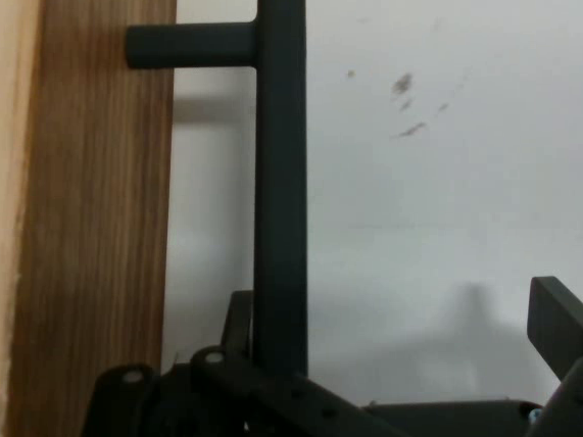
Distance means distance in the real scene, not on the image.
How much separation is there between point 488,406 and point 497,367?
4.27 inches

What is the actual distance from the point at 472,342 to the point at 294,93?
0.112 metres

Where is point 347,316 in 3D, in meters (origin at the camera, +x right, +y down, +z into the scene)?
(0.021, 0.036, 0.226)

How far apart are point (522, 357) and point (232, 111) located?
14.3 centimetres

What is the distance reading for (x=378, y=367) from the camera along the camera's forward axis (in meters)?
0.220

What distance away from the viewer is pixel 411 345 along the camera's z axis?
0.220 meters

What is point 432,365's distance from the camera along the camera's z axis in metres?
0.218

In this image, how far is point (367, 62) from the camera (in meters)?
0.251

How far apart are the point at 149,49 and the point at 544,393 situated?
0.172 meters

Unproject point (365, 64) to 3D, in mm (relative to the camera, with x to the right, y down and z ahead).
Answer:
(30, -62, 251)

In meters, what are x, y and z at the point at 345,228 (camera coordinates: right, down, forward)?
(0.021, 0.004, 0.235)

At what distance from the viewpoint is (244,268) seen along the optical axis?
23.2cm

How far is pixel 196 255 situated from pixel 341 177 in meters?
0.064

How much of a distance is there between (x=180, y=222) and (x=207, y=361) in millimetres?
115

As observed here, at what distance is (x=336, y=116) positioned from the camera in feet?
0.809

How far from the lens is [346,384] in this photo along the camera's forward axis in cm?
21.9

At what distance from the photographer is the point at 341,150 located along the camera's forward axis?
243 mm

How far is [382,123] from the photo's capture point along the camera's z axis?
0.244 meters
